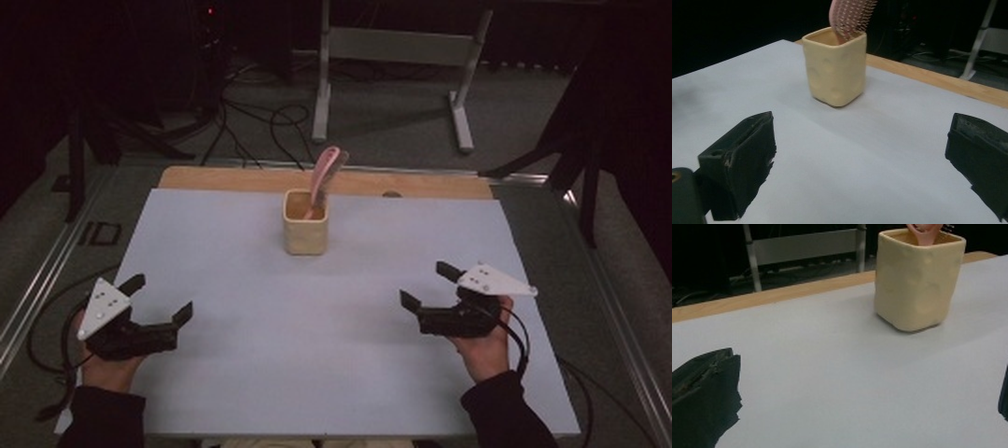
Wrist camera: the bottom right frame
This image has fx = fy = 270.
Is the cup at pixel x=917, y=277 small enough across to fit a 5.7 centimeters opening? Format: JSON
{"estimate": false}
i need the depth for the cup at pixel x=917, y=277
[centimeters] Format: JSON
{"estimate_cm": 29.7}
